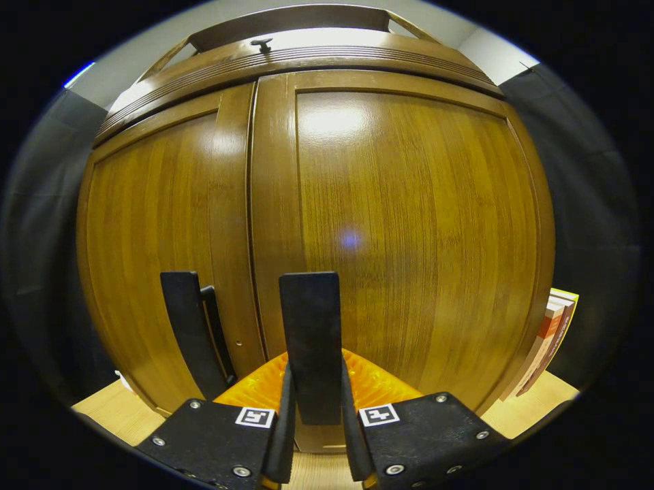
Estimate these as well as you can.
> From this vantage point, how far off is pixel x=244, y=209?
Its depth is about 15.1 centimetres.
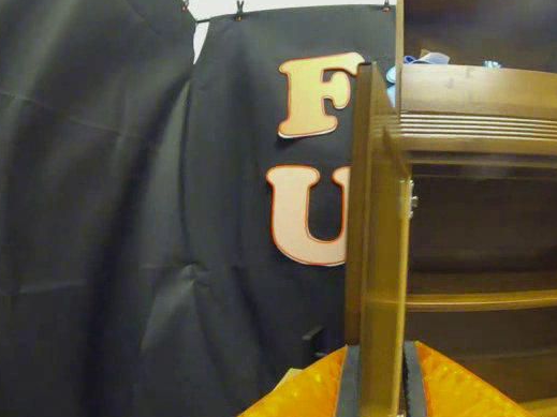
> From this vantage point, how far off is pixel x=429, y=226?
Its depth is about 75.1 centimetres.
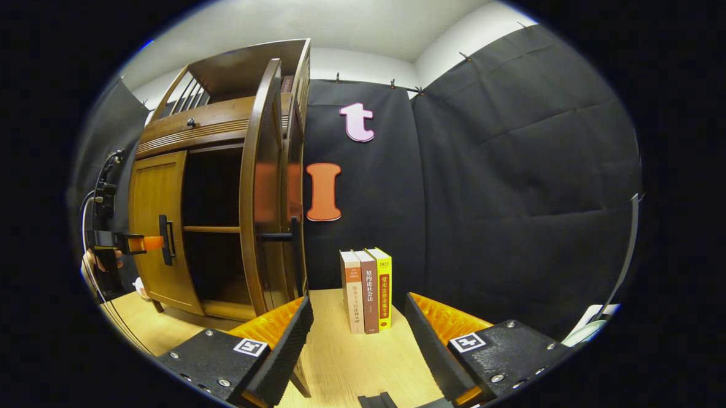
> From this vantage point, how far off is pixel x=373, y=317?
Its depth is about 48.8 centimetres.
